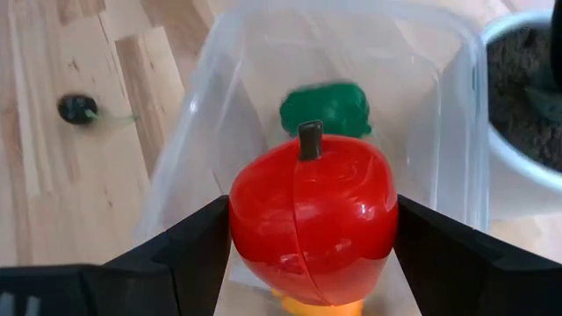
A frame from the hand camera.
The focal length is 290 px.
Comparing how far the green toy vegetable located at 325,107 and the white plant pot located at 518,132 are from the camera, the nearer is the white plant pot.
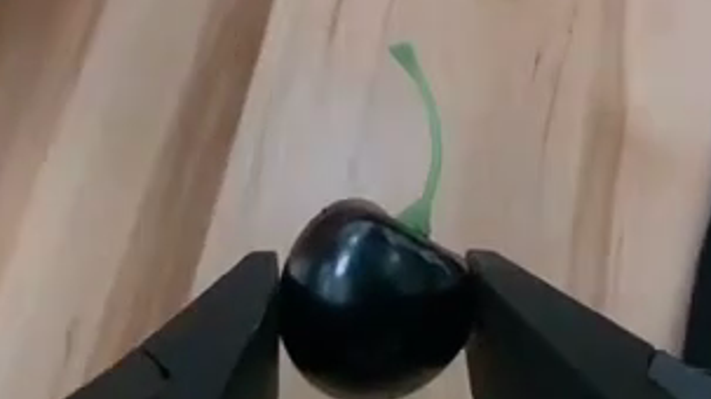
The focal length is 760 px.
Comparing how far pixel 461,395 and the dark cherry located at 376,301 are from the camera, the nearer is the dark cherry located at 376,301.
